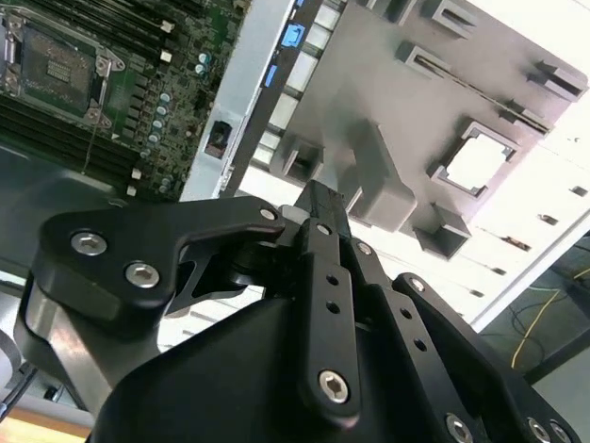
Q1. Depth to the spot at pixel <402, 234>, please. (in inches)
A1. It's 16.3 in away.

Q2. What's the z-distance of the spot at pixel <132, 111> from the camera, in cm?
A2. 32.9 cm from the camera.

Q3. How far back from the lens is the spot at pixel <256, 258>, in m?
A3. Somewhere near 0.109 m.

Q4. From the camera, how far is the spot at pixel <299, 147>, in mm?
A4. Close to 352 mm.

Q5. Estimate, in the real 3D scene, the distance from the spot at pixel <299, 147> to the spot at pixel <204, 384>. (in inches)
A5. approx 12.1 in

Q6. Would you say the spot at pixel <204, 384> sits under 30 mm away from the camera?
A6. No

